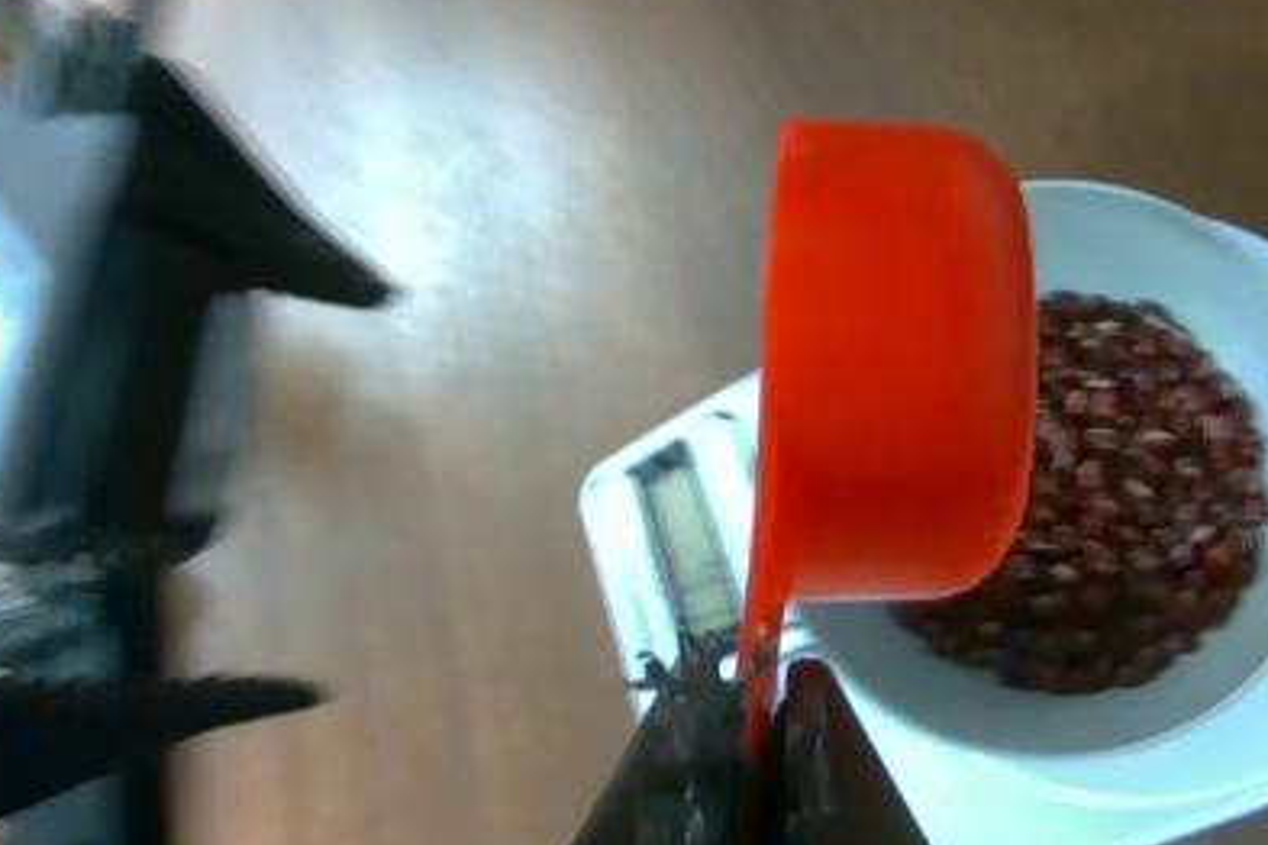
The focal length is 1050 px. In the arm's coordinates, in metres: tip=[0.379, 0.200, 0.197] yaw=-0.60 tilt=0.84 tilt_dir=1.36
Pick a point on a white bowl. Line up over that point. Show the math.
White bowl: at (1124, 246)
Where the gripper would land: (1039, 700)
Error right in the picture ~ 0.028 m
Error up in the picture ~ 0.099 m
Picture right, in the arm's axes = (cos(yaw), sin(yaw)) = (cos(-0.60), sin(-0.60)) = (0.825, -0.565)
Picture up, in the arm's axes = (-sin(yaw), cos(yaw)) = (0.565, 0.825)
Move = error right * picture right + error up * picture up = 0.028 * (0.825, -0.565) + 0.099 * (0.565, 0.825) = (0.079, 0.066) m
New position = tip + move = (0.379, 0.200) + (0.079, 0.066) = (0.458, 0.266) m
Length of the move = sqrt(0.079**2 + 0.066**2) = 0.103 m
Lined up before the move (within 0.02 m)? 0.103 >= 0.02, so no
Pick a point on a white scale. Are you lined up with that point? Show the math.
White scale: at (1024, 830)
Where the gripper would land: (1039, 700)
Error right in the picture ~ -0.011 m
Error up in the picture ~ -0.030 m
Picture right, in the arm's axes = (cos(yaw), sin(yaw)) = (cos(-0.60), sin(-0.60)) = (0.825, -0.565)
Picture up, in the arm's axes = (-sin(yaw), cos(yaw)) = (0.565, 0.825)
Move = error right * picture right + error up * picture up = -0.011 * (0.825, -0.565) + (-0.030) * (0.565, 0.825) = (-0.026, -0.019) m
New position = tip + move = (0.379, 0.200) + (-0.026, -0.019) = (0.353, 0.181) m
Length of the move = sqrt((-0.026)**2 + (-0.019)**2) = 0.032 m
Lined up (within 0.02 m)? 0.032 >= 0.02, so no
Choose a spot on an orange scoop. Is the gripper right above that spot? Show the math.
Orange scoop: at (895, 446)
Where the gripper would land: (1039, 700)
Error right in the picture ~ 0.014 m (as if seen from straight overhead; perspective puts the point's pixel left of the landing spot)
Error up in the picture ~ 0.023 m
Picture right, in the arm's axes = (cos(yaw), sin(yaw)) = (cos(-0.60), sin(-0.60)) = (0.825, -0.565)
Picture up, in the arm's axes = (-sin(yaw), cos(yaw)) = (0.565, 0.825)
Move = error right * picture right + error up * picture up = 0.014 * (0.825, -0.565) + 0.023 * (0.565, 0.825) = (0.025, 0.011) m
New position = tip + move = (0.379, 0.200) + (0.025, 0.011) = (0.404, 0.211) m
Length of the move = sqrt(0.025**2 + 0.011**2) = 0.027 m
Lined up (within 0.02 m)? 0.027 >= 0.02, so no
